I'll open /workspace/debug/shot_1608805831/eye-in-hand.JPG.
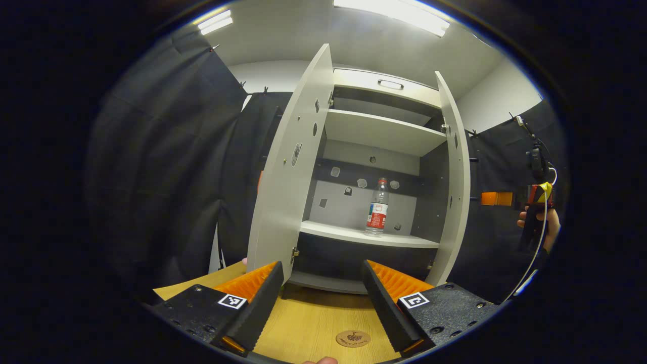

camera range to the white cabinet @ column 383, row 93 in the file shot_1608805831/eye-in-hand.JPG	52.2cm
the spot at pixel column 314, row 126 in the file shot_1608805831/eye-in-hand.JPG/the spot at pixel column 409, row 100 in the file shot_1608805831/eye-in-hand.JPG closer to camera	the spot at pixel column 314, row 126 in the file shot_1608805831/eye-in-hand.JPG
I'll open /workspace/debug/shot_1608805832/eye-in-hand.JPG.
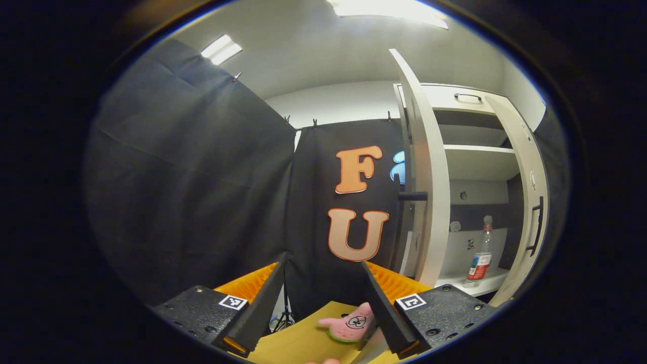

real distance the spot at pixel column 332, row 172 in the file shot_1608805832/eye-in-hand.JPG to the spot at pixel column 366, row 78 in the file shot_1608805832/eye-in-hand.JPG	159.0cm
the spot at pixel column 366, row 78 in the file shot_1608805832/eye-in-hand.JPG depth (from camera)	152.6cm
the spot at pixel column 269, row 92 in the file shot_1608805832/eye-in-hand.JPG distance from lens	209.1cm
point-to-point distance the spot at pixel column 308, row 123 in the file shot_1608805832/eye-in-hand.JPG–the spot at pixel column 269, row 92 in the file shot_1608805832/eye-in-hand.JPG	159.0cm
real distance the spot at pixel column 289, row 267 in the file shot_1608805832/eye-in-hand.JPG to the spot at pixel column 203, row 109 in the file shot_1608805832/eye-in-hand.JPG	100.7cm
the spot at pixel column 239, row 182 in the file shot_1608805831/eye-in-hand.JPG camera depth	95.6cm
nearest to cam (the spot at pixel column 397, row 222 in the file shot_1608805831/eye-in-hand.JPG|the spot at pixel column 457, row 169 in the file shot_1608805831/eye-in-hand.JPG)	the spot at pixel column 457, row 169 in the file shot_1608805831/eye-in-hand.JPG
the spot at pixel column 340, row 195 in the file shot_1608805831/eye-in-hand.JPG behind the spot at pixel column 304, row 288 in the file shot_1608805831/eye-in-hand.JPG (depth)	19.0cm
